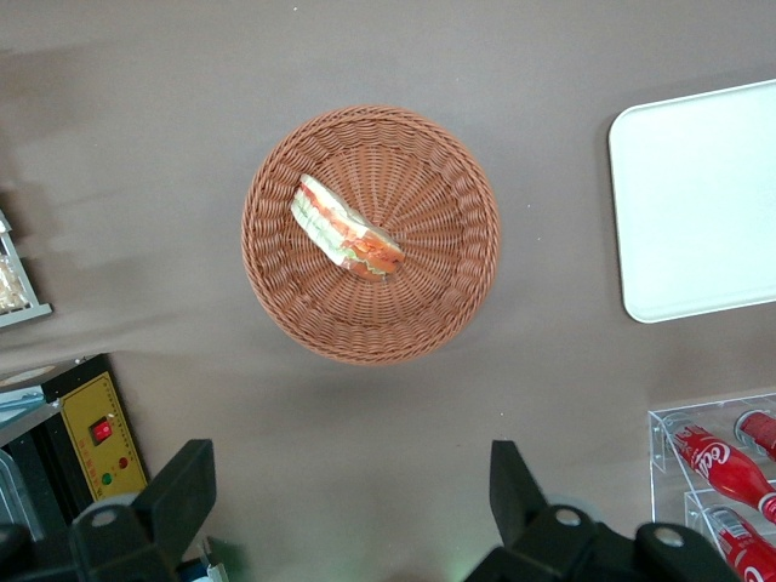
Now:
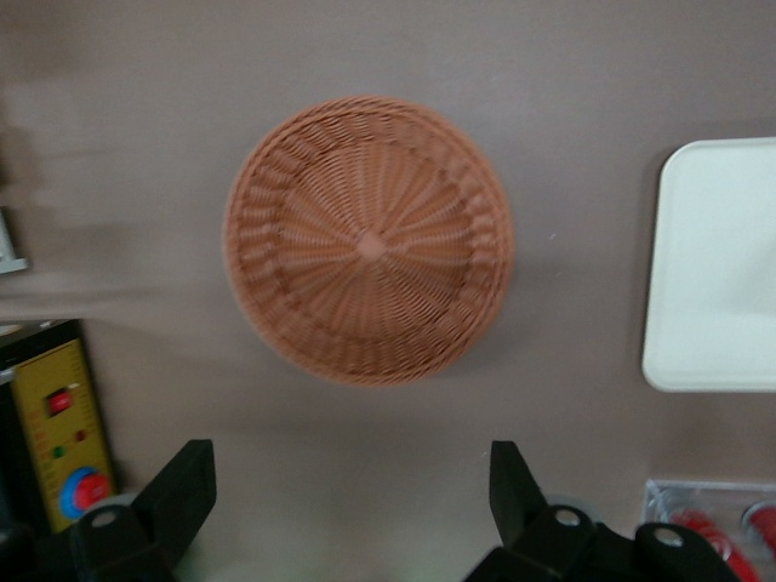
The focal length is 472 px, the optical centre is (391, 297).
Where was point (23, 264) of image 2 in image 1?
[47, 309]
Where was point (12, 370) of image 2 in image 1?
[60, 401]
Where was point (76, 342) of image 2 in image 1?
[107, 375]
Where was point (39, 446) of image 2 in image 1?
[91, 473]
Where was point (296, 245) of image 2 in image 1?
[305, 249]
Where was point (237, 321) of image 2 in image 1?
[258, 329]
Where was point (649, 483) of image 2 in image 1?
[650, 413]
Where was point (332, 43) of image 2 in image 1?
[313, 67]
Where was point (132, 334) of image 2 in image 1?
[159, 358]
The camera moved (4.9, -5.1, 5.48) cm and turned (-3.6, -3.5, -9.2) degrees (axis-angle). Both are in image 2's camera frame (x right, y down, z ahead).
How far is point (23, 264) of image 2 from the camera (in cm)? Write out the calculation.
In image 1: (47, 309)
Lens distortion: small
Corrected for the turn = (47, 309) rotated by (3.6, 3.5, 9.2) degrees = (93, 229)
Shift in x = 93 − 23 = 70 px
Pixels from centre = 93 − 391 = -298 px
Depth = (focal length × move right − pixels from centre × move ahead) ÷ shift = (472 × 4.9 − (-298) × 5.48) ÷ 70 = (2312.8 − (-1633.04)) ÷ 70 = 3945.84 ÷ 70 = 56.4 cm
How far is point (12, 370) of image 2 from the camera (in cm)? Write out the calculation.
In image 1: (60, 401)
Lens distortion: small
Corrected for the turn = (60, 401) rotated by (3.6, 3.5, 9.2) degrees = (94, 318)
Shift in x = 94 − 12 = 82 px
Pixels from centre = 94 − 391 = -297 px
Depth = (focal length × move right − pixels from centre × move ahead) ÷ shift = (472 × 4.9 − (-297) × 5.48) ÷ 82 = (2312.8 − (-1627.56)) ÷ 82 = 3940.36 ÷ 82 = 48.1 cm
